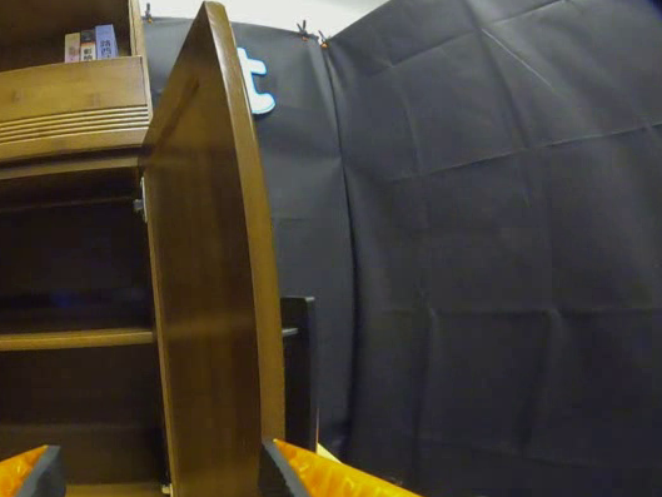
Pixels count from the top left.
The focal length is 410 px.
Input: What is the direct line distance between point 118,48 and point 144,406 in inches? Digits only.
Output: 34.8
Input: Give me the depth of point 118,48. [inches] Digits only.
Output: 26.7
Input: What is the depth value of point 361,60 in inches? Digits only.
Output: 48.6
